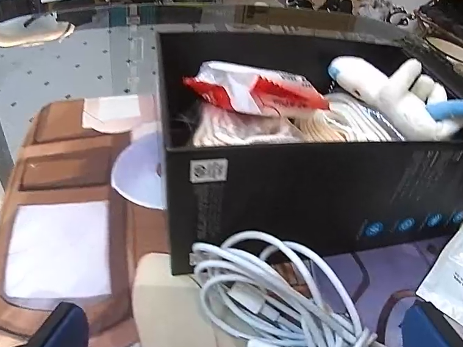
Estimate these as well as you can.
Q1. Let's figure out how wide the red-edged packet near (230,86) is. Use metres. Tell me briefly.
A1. The width of the red-edged packet near (230,86) is 0.023m.

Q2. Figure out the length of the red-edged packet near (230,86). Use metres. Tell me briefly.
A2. The estimated length of the red-edged packet near (230,86) is 0.085m.

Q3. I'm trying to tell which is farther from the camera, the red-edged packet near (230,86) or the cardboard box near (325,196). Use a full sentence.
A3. For the red-edged packet near (230,86) versus the cardboard box near (325,196), the deeper object is the red-edged packet.

